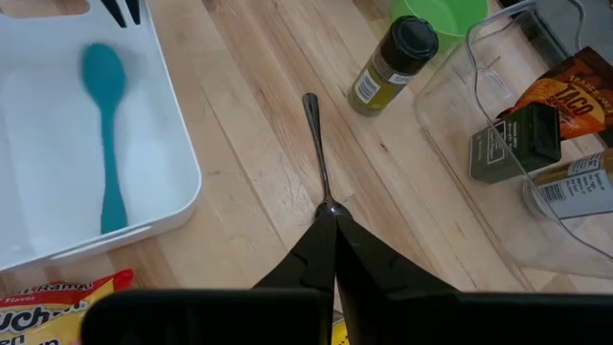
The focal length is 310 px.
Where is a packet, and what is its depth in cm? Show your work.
Position in the image: (573, 87)
Edge pixels: (544, 73), (583, 135)
Apparent size = √((583 − 544)² + (135 − 73)²) = 73 px
Actual size ≈ 7.6 cm
Distance from the camera = focal length × actual size / apparent size = 310 × 7.6 / 73 = 32.3 cm
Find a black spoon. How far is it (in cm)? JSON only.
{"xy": [335, 206], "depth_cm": 29.9}
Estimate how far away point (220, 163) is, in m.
0.30
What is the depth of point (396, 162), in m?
0.34
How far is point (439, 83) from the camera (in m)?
0.35
